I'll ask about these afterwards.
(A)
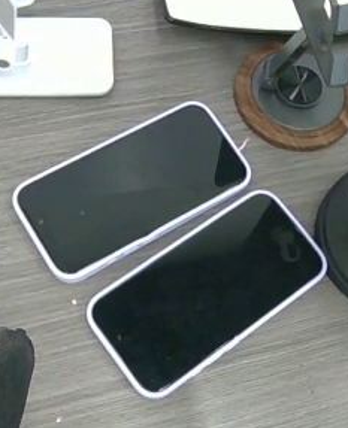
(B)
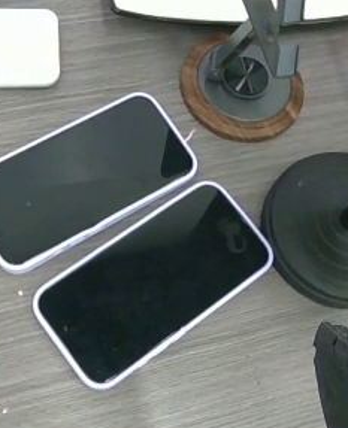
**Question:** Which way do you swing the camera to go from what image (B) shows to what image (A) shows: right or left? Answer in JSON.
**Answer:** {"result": "left"}

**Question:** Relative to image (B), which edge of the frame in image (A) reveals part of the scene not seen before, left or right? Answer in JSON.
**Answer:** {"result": "left"}

